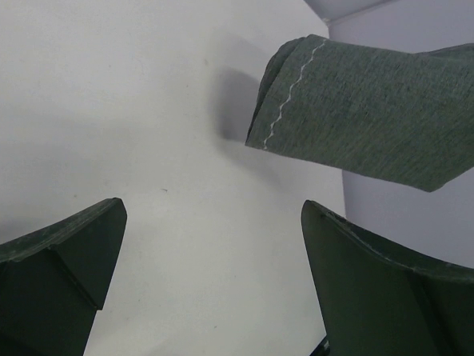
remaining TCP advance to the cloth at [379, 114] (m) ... 0.141
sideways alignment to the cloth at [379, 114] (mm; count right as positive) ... 154
